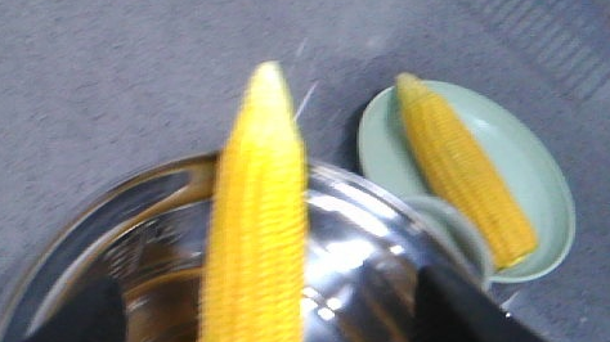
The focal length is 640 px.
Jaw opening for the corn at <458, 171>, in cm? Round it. 5 cm
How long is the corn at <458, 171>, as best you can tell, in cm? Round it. 18 cm
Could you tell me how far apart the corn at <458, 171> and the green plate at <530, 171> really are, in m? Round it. 0.12 m
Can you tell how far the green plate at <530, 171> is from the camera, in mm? 582 mm
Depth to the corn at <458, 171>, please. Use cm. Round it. 51 cm
